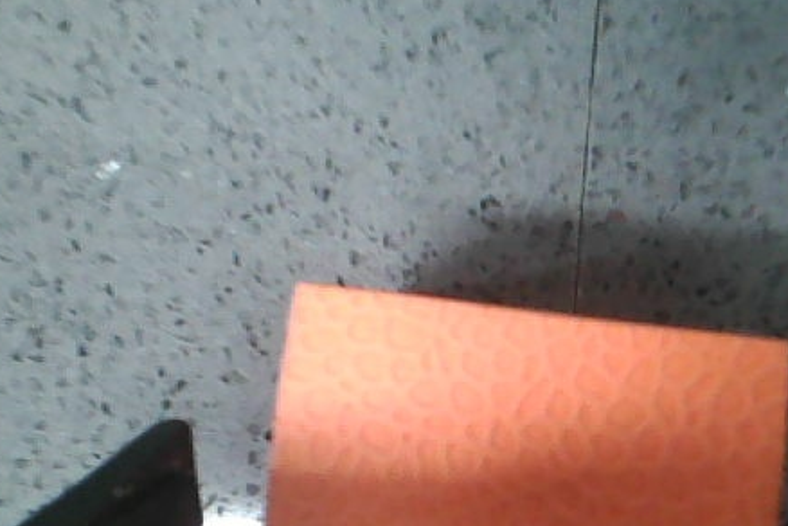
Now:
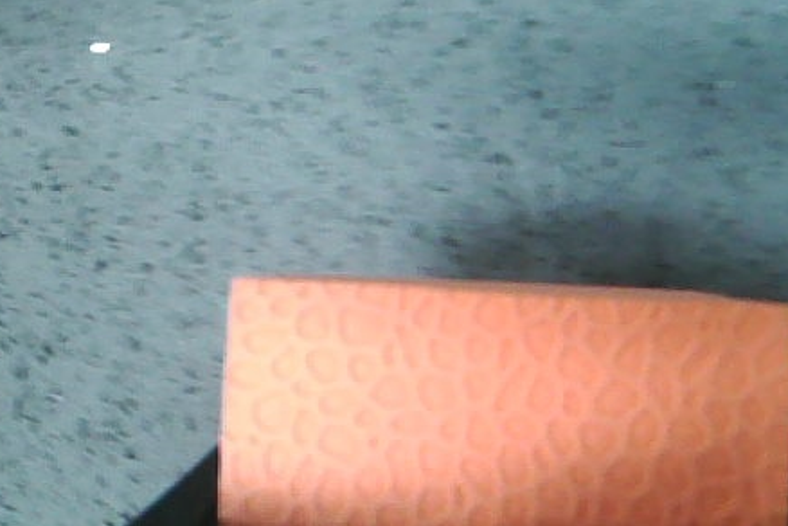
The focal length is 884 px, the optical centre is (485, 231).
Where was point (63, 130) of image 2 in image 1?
out of view
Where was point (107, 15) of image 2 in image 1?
out of view
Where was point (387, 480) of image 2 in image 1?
moved
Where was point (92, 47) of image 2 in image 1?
out of view
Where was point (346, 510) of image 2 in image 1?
moved
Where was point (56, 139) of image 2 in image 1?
out of view
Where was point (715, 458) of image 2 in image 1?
moved
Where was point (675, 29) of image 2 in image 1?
out of view
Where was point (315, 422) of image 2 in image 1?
moved
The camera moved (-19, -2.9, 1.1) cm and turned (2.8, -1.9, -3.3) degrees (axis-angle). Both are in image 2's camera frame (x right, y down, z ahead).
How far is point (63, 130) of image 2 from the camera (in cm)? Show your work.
Same point in image 1: out of view, so can't triangulate
Estimated depth: about 20.2 cm
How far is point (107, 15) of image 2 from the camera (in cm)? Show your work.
Same point in image 1: out of view, so can't triangulate
Estimated depth: about 20.7 cm
